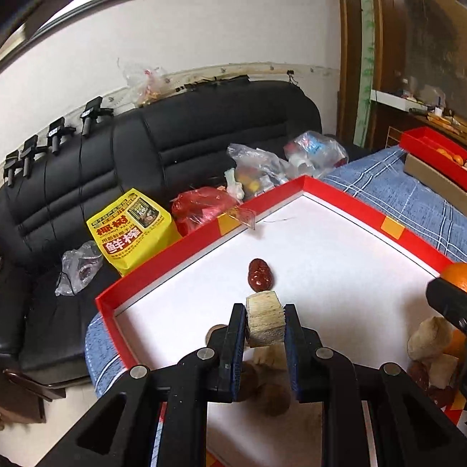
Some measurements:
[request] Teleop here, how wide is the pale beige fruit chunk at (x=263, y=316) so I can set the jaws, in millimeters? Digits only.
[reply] 18
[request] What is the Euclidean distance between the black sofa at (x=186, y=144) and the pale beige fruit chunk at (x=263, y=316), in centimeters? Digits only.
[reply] 93.4
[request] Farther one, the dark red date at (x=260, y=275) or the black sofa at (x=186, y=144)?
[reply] black sofa
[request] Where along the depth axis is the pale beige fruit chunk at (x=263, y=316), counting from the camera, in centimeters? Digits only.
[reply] 10.2
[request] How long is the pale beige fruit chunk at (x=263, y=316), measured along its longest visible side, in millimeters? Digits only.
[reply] 29
